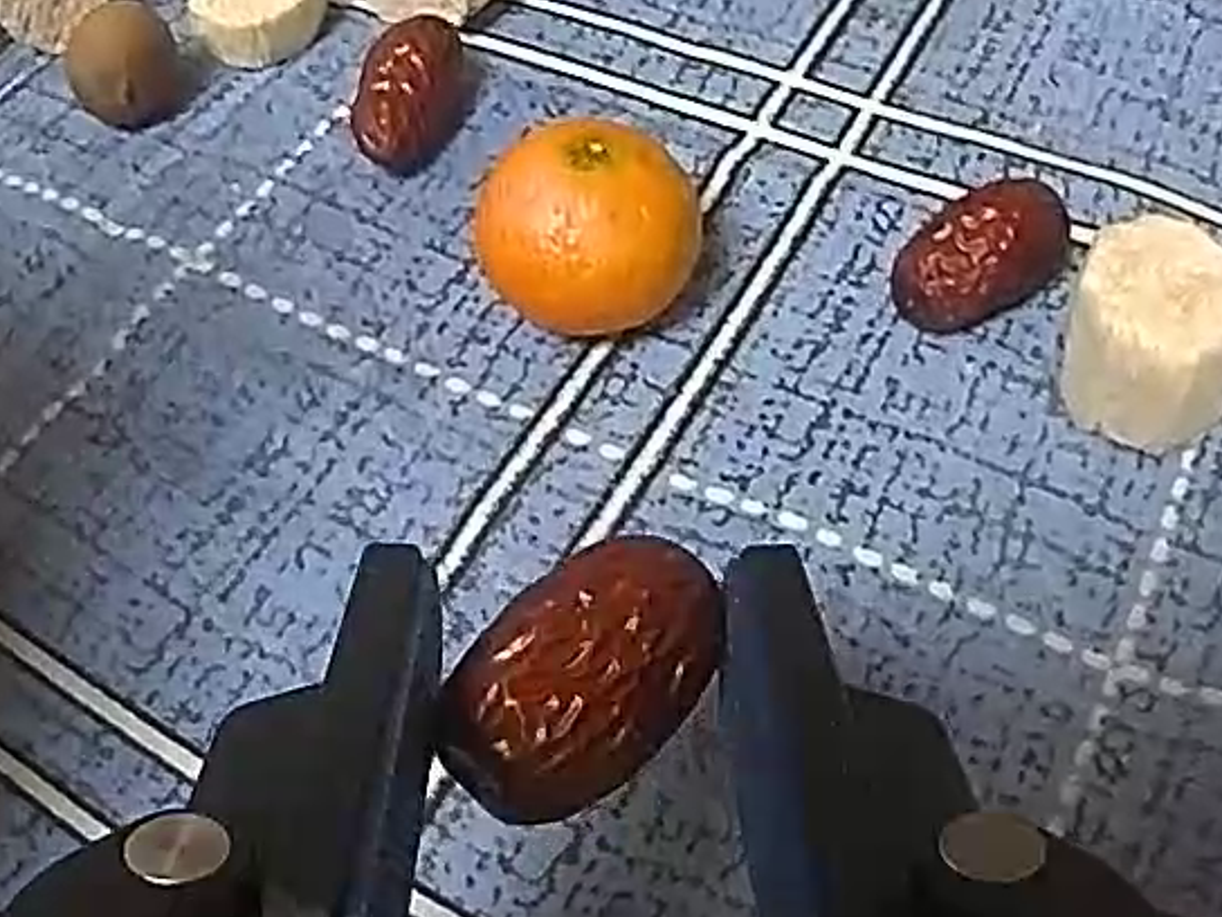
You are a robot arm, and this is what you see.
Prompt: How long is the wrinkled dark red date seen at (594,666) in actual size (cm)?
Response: 2.8 centimetres

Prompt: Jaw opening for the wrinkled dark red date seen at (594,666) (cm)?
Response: 1.7 centimetres

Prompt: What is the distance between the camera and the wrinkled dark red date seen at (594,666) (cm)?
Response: 11.0 centimetres

